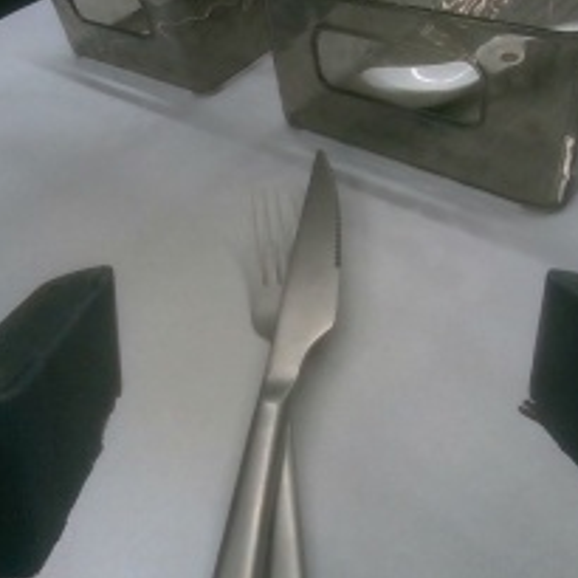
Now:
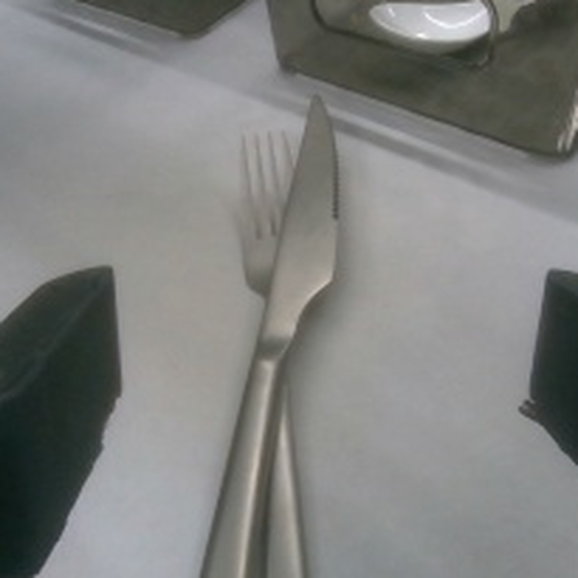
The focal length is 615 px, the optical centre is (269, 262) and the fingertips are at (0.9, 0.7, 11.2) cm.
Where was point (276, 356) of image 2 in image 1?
[280, 397]
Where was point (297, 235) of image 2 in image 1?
[301, 281]
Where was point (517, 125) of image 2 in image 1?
[511, 178]
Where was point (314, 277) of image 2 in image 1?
[317, 322]
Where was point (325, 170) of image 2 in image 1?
[328, 220]
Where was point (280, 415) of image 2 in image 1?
[283, 454]
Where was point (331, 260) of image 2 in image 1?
[333, 307]
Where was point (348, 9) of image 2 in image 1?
[349, 71]
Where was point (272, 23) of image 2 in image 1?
[279, 83]
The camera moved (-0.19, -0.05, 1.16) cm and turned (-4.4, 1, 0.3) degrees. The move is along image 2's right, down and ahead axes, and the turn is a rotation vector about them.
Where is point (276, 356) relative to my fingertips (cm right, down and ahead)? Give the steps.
Same point in image 1: (280, 397)
Lens distortion: small
Corrected for the turn = (280, 397) rotated by (4.4, -1, -0.3) degrees = (270, 348)
Shift in y = 348 - 356 = -8 px, too small to triangulate
Depth by eye ≈ 18.3 cm
Right of the camera = (x - centre x) · depth / focal length = (276 - 269) · 18.3 / 615 = 0.2 cm
Down from the camera = (y - centre y) · depth / focal length = (356 - 262) · 18.3 / 615 = 2.8 cm
From the fingertips = (right, down, depth) - fingertips = (0.2, 2.8, 18.3) - (0.9, 0.7, 11.2) = (-0.7, 2.1, 7.1) cm
Between the fingers? no
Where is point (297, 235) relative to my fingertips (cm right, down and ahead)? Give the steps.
Same point in image 1: (301, 281)
Lens distortion: small
Corrected for the turn = (301, 281) rotated by (4.4, -1, -0.3) degrees = (290, 234)
Shift in x = 290 - 297 = -7 px, too small to triangulate
Depth by eye ≈ 21.1 cm
Right of the camera = (x - centre x) · depth / focal length = (297 - 269) · 21.1 / 615 = 1.0 cm
Down from the camera = (y - centre y) · depth / focal length = (235 - 262) · 21.1 / 615 = -0.9 cm
From the fingertips = (right, down, depth) - fingertips = (1.0, -0.9, 21.1) - (0.9, 0.7, 11.2) = (0.1, -1.6, 9.9) cm
Between the fingers? no
